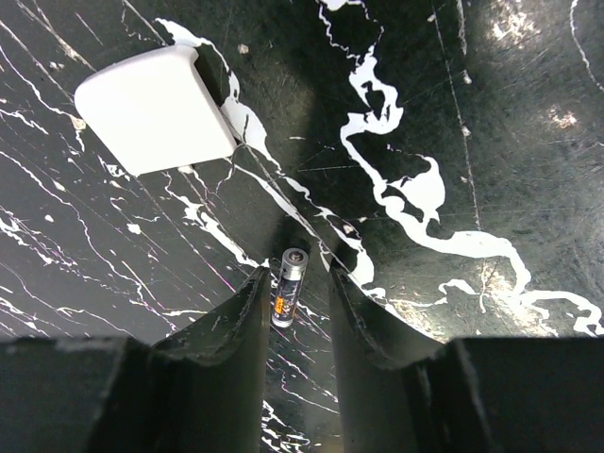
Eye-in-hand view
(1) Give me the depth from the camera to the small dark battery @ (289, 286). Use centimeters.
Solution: 14.9 cm
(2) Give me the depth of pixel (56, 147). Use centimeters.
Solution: 14.6 cm
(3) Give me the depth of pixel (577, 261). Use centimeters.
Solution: 11.9 cm
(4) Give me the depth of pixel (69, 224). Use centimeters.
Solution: 17.6 cm
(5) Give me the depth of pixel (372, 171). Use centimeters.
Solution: 11.8 cm
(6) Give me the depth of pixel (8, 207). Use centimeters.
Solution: 18.0 cm
